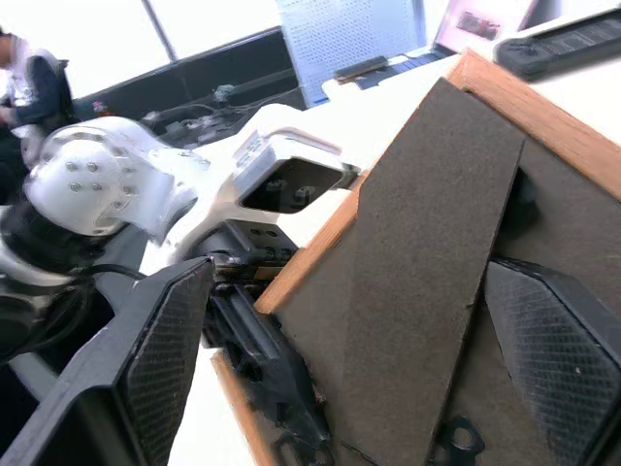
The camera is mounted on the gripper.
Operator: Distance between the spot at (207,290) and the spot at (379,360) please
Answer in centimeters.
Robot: 5.9 cm
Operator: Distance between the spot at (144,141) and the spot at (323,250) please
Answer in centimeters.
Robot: 14.0 cm
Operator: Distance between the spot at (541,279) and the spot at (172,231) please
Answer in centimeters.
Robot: 15.3 cm
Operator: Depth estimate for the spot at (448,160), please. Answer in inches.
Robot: 4.1 in
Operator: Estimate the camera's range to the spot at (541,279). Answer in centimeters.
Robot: 7.8 cm
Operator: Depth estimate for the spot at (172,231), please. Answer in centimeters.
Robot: 18.2 cm
